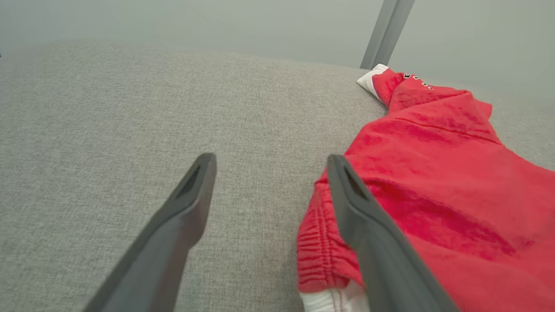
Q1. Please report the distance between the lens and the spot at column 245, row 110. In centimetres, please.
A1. 27.0 cm

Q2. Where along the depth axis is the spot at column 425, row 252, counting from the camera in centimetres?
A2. 13.8 cm

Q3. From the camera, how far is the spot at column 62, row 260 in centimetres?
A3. 14.4 cm

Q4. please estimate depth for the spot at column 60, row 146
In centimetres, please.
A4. 19.9 cm

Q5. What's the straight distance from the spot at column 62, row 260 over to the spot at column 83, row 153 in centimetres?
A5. 8.5 cm

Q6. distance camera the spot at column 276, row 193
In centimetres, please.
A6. 20.0 cm

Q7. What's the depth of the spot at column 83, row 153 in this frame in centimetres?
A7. 19.8 cm

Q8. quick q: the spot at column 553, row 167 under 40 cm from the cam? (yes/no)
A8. yes

